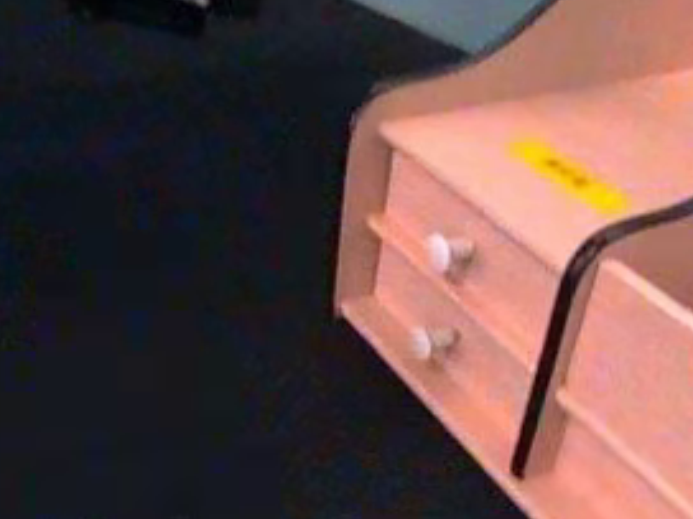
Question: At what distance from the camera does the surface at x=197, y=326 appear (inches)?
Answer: 15.4 in

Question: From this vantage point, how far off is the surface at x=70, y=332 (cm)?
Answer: 37.8 cm

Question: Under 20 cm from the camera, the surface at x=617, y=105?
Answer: No

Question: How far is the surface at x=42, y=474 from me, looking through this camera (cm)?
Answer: 31.5 cm

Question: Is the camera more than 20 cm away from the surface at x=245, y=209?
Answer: Yes

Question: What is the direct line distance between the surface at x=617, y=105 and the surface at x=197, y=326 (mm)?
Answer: 180 mm

